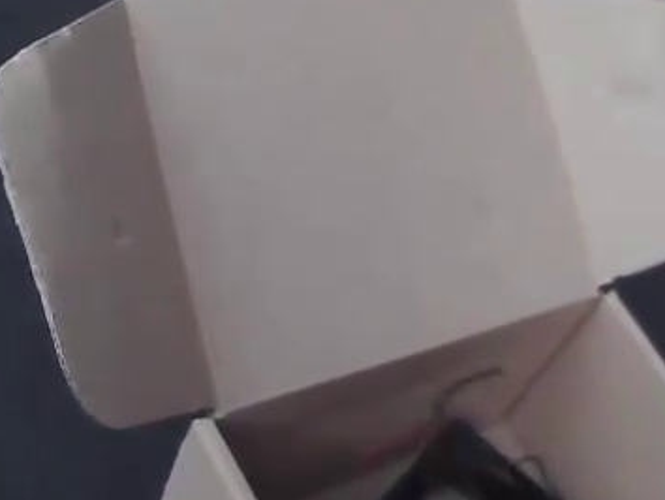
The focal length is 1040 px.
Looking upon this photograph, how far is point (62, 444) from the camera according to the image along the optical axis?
14.49 inches

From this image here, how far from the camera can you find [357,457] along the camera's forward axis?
0.384 metres

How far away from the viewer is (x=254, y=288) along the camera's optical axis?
30.1 centimetres

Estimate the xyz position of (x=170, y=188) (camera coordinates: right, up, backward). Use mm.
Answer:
(-46, 17, -290)

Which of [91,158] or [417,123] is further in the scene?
[417,123]

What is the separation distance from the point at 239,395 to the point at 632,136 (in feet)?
0.590

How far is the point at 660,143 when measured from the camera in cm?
36.7

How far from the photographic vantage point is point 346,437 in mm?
364

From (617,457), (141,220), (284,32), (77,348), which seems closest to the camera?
(77,348)

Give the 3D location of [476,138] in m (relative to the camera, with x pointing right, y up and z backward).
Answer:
(0.050, 0.039, -0.357)

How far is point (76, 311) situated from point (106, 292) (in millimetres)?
16

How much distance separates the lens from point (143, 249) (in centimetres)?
26.8

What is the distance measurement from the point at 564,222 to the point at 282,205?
0.393ft

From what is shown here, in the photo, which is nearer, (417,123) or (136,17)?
(136,17)

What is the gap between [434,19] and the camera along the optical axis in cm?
35.6

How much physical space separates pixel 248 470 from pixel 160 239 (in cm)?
9.9

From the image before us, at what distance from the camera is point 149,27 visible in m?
0.296

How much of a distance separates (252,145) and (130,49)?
4.8cm

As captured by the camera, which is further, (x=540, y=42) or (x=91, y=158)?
(x=540, y=42)

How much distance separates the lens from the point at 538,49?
1.251ft

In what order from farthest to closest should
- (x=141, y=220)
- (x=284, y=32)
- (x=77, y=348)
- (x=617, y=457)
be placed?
1. (x=617, y=457)
2. (x=284, y=32)
3. (x=141, y=220)
4. (x=77, y=348)

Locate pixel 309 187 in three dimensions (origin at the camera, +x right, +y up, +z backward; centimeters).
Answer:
(-0.7, 1.9, -31.7)

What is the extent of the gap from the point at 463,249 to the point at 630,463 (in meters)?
0.111
